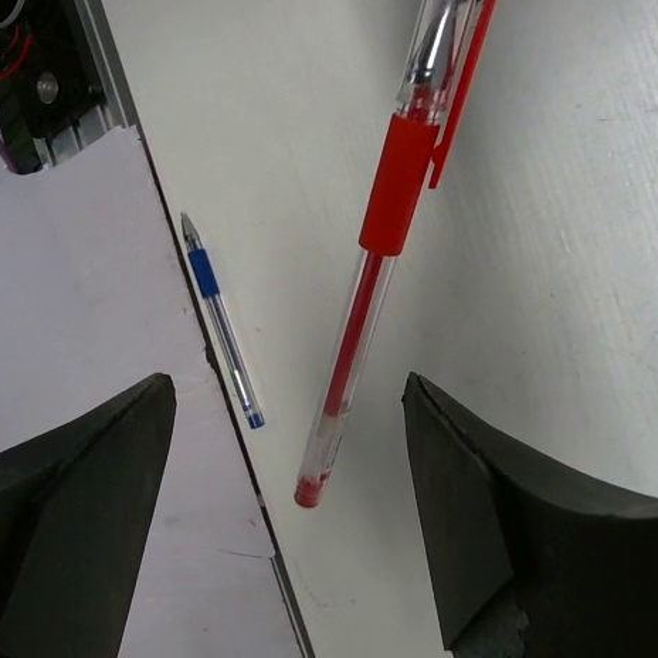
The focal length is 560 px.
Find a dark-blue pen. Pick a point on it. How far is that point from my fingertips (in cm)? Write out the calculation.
Where the fingertips would meet: at (288, 388), depth ≈ 14.9 cm
Dark-blue pen: at (196, 254), depth ≈ 33.6 cm
Forward = object depth - fingertip depth = 33.6 - 14.9 = 18.7 cm
Right of the fingertips ≈ -6.4 cm
Down from the fingertips ≈ -6.0 cm
Total distance = sqrt(forward^2 + right^2 + down^2) = sqrt(18.7^2 + (-6.4)^2 + (-6.0)^2) = 20.7 cm
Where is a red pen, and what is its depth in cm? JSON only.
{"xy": [445, 48], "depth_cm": 10.4}
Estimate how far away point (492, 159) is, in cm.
25.4
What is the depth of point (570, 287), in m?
0.247
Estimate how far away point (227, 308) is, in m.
0.338
